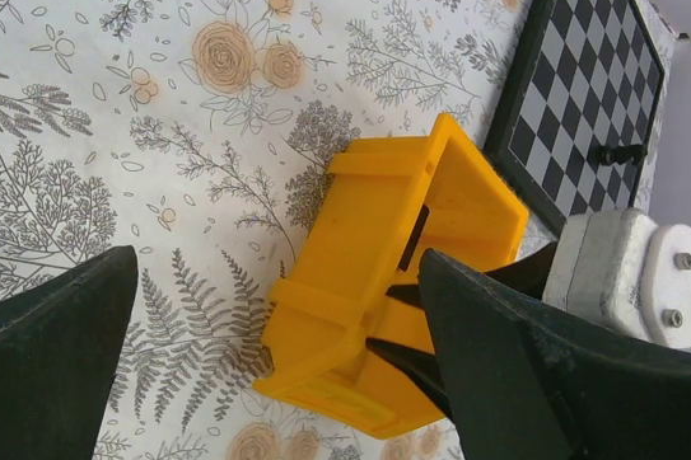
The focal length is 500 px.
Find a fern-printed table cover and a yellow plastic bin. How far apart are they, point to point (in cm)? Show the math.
Fern-printed table cover: at (141, 69), depth ≈ 24.9 cm
Yellow plastic bin: at (334, 304), depth ≈ 26.2 cm
Difference in the image plane ≈ 15.5 cm
Depth difference = 26.2 - 24.9 = 1.3 cm
Distance = √(difference in the image plane² + depth difference²) = √(15.5² + 1.3²) = 15.6 cm
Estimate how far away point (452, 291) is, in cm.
12.2
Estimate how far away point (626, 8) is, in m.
0.579
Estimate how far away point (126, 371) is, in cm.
25.3
